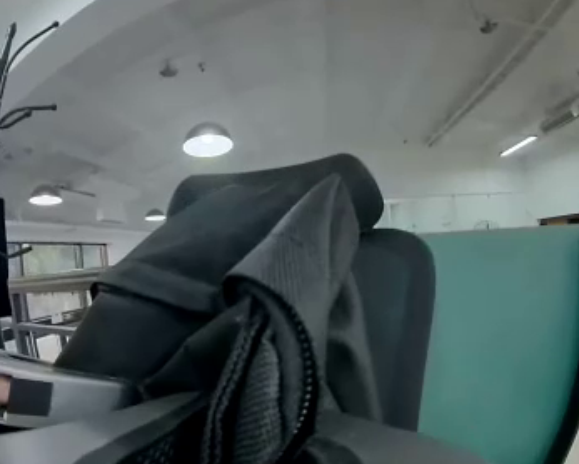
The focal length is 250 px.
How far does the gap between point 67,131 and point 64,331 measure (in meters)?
3.655

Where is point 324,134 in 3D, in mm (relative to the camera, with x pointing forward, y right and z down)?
(4719, 681, -1796)

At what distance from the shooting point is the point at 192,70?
269.3cm

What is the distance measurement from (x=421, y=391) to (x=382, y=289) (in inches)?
6.60

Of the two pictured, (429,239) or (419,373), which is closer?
(419,373)

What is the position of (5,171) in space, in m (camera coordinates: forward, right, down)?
(2.515, -4.483, -1.242)

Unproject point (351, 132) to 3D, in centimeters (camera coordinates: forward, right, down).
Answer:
(473.0, 117.5, -183.1)

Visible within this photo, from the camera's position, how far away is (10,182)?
2.633 metres

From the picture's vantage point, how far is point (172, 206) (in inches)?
15.76

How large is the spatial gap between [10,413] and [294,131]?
190.56 inches

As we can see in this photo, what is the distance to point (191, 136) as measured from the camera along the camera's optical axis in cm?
230.2

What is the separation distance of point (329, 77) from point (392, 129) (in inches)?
73.21

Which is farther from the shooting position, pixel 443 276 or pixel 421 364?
pixel 443 276

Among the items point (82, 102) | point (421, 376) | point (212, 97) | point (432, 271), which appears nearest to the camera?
point (421, 376)

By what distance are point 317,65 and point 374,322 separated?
12.079 ft

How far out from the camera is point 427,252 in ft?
1.336

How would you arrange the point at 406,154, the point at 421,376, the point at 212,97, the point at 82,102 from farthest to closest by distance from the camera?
the point at 406,154 → the point at 212,97 → the point at 82,102 → the point at 421,376

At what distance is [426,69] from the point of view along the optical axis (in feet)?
10.893

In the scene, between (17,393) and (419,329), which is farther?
(419,329)

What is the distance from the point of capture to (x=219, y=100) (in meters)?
3.395

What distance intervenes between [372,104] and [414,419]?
456.7cm

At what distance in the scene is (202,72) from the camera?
2.771 meters

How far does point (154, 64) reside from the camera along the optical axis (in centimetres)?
237.7
